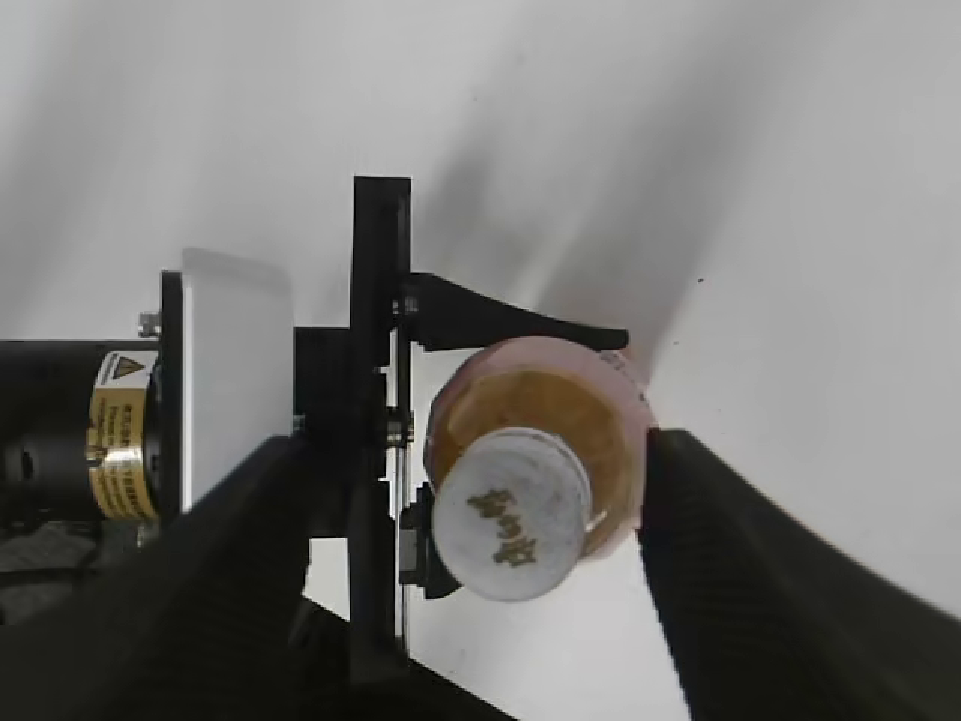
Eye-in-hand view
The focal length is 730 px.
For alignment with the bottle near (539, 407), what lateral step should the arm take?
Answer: 0.5 inches right to line up with the bottle near (539, 407).
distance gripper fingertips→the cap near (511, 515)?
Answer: 0.4 inches away.
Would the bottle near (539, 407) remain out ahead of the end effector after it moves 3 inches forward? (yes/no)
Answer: No.
